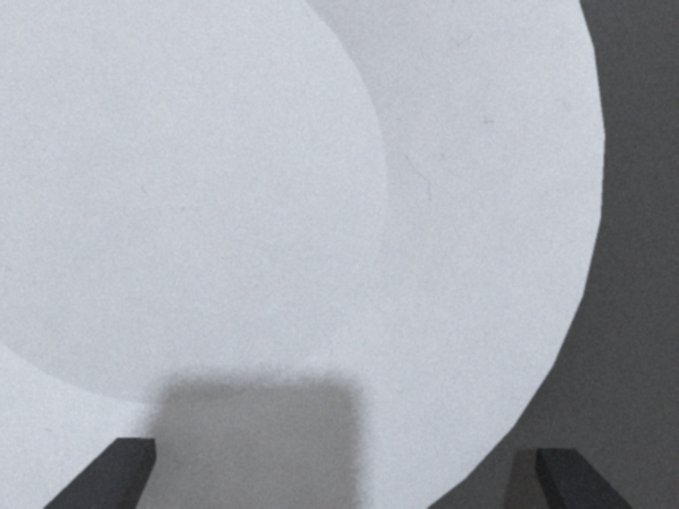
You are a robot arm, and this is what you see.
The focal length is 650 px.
Where along the depth axis is the plate near (287, 240), counting from the camera, in centimetres? Format: JSON
Answer:
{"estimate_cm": 12.3}
From the camera, how far is the spot at pixel (170, 85), in centimetres? Format: JSON
Answer:
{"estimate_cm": 11.5}
Please tell me the depth of the spot at pixel (305, 100) as seen from the camera. [centimetres] Format: JSON
Answer:
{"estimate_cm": 11.6}
How far from the camera would you say the spot at pixel (391, 208) is, in centimetres? Format: JSON
Answer:
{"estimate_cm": 12.0}
Distance from the plate near (287, 240) to the spot at pixel (391, 208), in centimetres? Format: JSON
Answer:
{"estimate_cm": 2.1}
How far away from the viewer does the spot at pixel (653, 190) sit, in centimetres? Format: JSON
Answer:
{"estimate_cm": 12.3}
What depth does the camera see the spot at pixel (316, 187) at, in centimetres? Format: JSON
Answer:
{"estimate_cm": 12.0}
distance from camera to the spot at pixel (374, 244), in centimetres? Format: JSON
Answer:
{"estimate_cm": 12.3}
